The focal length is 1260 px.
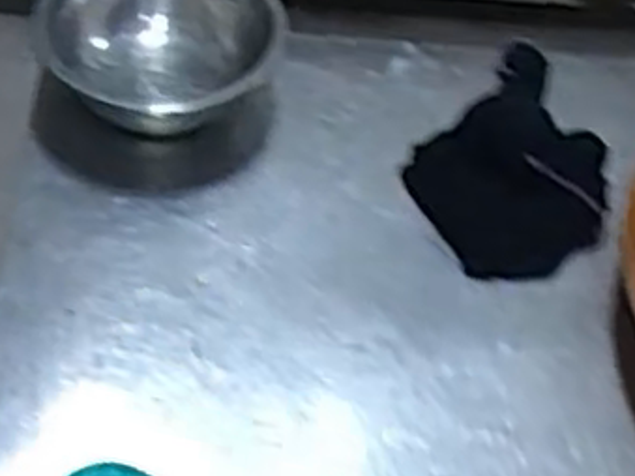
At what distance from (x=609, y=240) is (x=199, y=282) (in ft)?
0.93

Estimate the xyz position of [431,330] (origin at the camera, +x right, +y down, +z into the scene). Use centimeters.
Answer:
(7.2, 5.9, 82.2)

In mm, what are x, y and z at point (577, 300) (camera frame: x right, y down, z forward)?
(168, 40, 843)

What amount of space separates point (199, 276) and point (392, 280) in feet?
0.42

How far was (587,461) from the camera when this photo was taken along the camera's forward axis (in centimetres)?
77.1

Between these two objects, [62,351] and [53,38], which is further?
[53,38]

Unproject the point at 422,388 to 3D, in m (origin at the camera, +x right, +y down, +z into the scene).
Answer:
(0.064, 0.093, 0.792)

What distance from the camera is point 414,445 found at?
2.518ft

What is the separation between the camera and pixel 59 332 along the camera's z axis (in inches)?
30.27

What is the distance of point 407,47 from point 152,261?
11.49 inches

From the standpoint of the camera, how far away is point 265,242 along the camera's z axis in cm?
84.4

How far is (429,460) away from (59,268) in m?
0.26

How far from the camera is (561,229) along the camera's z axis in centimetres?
85.1

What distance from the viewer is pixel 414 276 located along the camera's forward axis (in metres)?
0.85

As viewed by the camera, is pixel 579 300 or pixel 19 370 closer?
pixel 19 370

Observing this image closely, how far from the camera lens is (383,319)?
0.82 m

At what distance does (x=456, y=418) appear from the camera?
78.2cm

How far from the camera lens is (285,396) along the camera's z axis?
773 mm

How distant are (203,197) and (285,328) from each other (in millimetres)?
110

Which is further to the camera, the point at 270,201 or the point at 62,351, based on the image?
the point at 270,201

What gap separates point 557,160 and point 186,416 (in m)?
0.30
